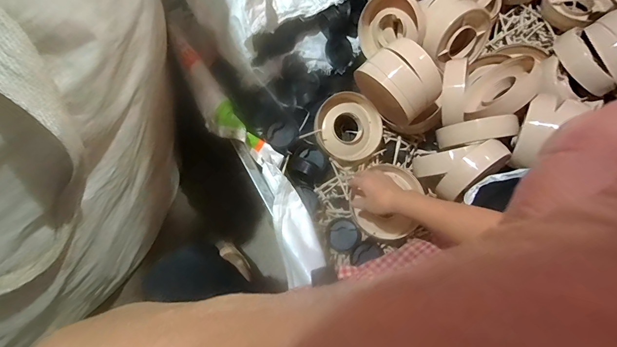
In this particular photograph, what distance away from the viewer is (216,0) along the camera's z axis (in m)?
0.752

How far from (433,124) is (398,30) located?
0.236m

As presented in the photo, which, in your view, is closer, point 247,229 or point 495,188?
point 495,188

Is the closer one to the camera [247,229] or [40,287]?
[40,287]

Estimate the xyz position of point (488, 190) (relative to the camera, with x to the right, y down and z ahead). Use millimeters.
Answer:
(327, 31, 603)

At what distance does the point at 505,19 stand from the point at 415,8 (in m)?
0.342

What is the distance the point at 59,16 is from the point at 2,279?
364 millimetres

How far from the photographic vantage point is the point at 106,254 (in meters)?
0.628

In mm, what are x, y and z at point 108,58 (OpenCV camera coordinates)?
(-285, -164, 474)

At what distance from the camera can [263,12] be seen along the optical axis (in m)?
0.702

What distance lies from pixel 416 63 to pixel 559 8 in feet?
1.553

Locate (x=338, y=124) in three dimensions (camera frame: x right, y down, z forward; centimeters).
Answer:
(7.2, -11.5, 78.0)

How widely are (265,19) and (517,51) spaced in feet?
1.974

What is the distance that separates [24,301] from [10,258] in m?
0.080

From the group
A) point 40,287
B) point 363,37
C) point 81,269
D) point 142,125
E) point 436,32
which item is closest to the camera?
point 40,287

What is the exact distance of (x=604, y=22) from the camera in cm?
66.1

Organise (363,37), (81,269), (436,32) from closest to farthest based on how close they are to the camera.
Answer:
1. (81,269)
2. (436,32)
3. (363,37)

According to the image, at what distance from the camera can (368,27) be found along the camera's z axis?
80.0cm

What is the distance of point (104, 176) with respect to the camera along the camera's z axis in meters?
0.557

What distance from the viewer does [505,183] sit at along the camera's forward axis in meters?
0.589

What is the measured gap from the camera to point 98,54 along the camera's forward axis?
453mm

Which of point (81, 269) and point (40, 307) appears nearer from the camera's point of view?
point (40, 307)

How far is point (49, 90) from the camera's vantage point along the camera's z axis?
38.1cm
